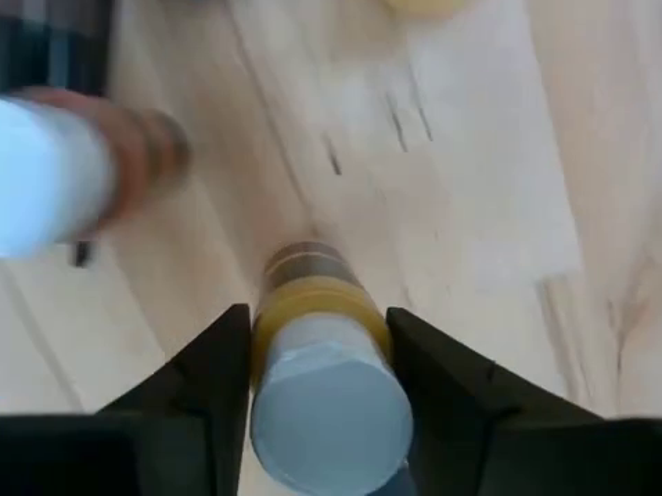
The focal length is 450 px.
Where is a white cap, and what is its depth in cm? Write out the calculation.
Pixel: (9, 172)
Endpoints: (0, 256), (16, 100)
Span in pixels = √((16 - 0)² + (256 - 100)²) = 157 px
True span ≈ 2.6 cm
Distance = focal length × true span / span in pixels = 450 × 2.6 / 157 = 7.5 cm
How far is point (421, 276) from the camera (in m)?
0.183
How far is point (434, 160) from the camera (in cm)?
17.1
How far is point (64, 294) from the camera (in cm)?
18.3
